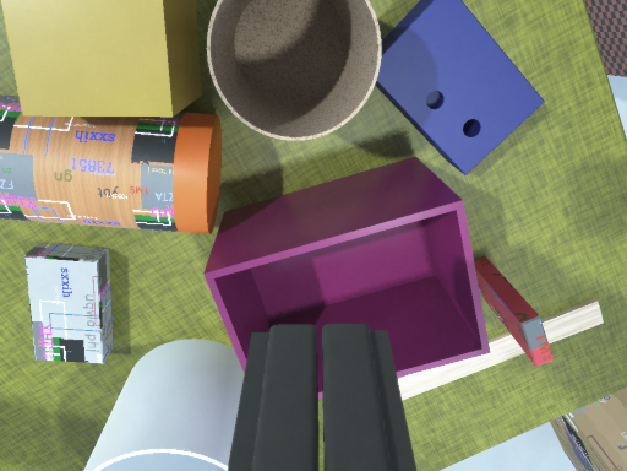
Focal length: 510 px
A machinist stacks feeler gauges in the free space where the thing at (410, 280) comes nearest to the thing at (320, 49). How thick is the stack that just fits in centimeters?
approx. 4.5cm
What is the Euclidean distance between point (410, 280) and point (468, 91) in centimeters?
approx. 12.0cm
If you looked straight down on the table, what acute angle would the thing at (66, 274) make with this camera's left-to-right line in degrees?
approx. 84°
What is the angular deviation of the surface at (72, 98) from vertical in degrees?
approx. 90°
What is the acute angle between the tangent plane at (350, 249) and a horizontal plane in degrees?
approx. 0°
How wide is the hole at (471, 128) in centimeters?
approx. 0.9cm
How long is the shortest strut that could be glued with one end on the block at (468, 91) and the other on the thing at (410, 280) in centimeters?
approx. 1.1cm
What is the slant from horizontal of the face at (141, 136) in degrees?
approx. 45°
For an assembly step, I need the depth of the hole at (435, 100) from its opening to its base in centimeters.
approx. 0.7cm
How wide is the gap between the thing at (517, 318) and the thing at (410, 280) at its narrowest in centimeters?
approx. 1.9cm
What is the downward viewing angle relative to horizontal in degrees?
approx. 68°
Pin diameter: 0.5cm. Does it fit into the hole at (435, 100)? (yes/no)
yes
